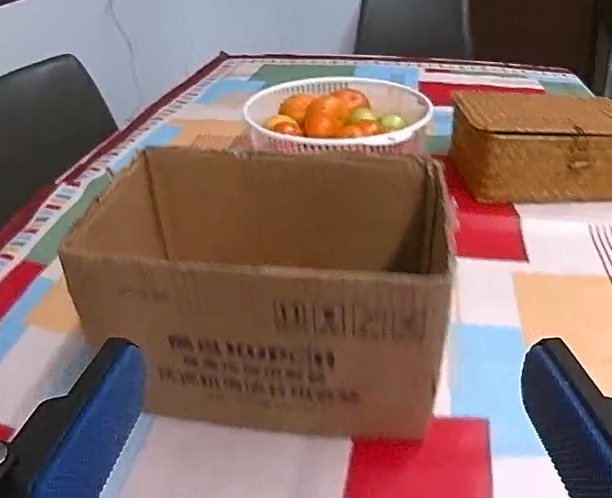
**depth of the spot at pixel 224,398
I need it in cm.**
approximately 35.0 centimeters

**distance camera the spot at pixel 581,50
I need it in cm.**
approximately 221.4 centimeters

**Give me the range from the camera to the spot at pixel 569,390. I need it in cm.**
approximately 9.5 centimeters

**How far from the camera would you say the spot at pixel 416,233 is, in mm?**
approximately 417 millimeters

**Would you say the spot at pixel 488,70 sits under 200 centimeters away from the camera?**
yes

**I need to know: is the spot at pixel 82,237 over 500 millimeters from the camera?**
no

